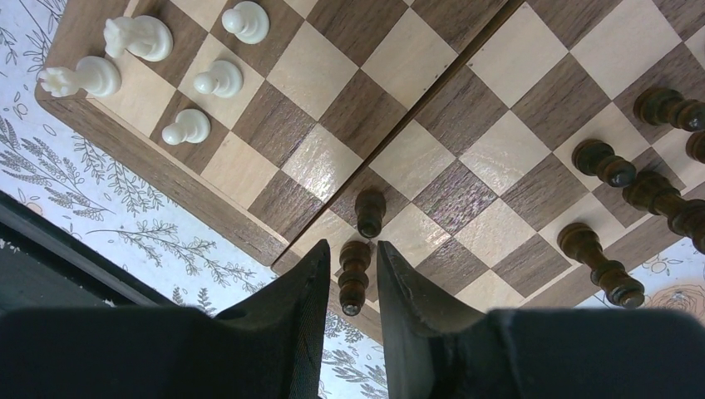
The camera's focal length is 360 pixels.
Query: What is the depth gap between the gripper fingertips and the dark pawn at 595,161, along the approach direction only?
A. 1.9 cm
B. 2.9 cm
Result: B.
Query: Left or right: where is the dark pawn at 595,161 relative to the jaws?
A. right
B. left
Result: A.
